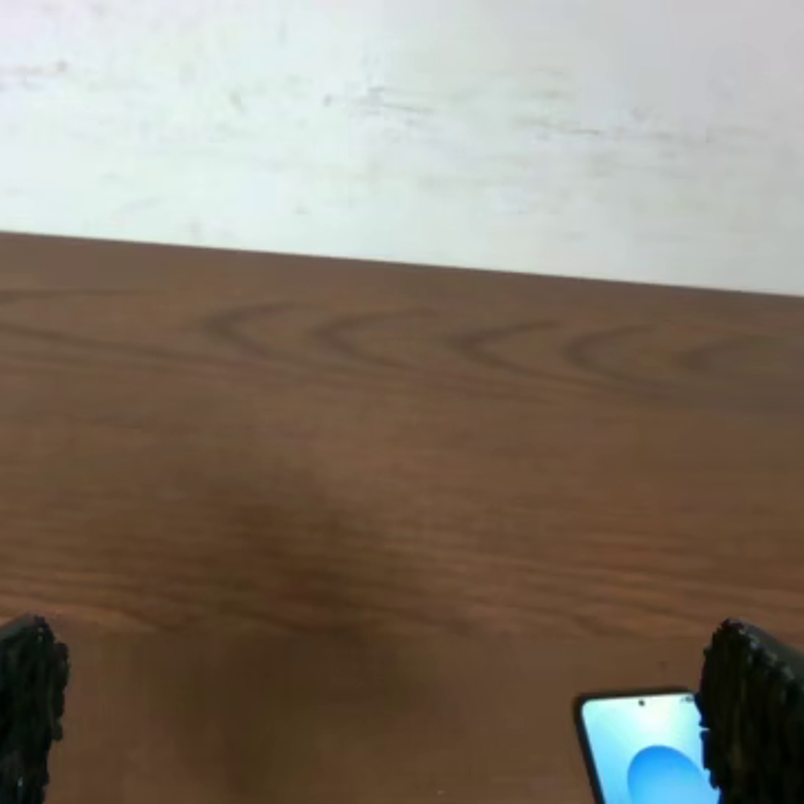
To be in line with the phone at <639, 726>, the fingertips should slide 5.3 in to the right.
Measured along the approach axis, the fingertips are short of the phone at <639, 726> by 7.9 in.
